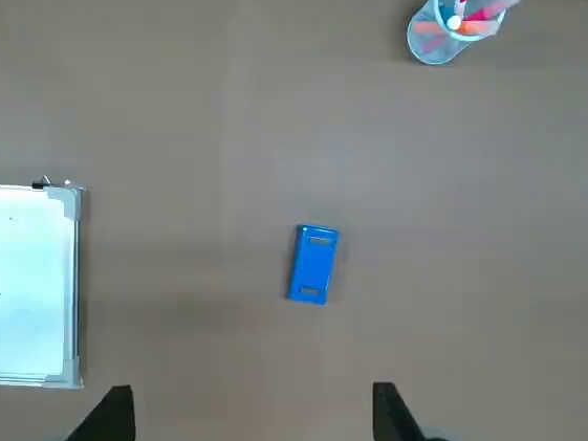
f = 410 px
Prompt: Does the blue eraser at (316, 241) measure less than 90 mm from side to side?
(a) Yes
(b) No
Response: (a) Yes

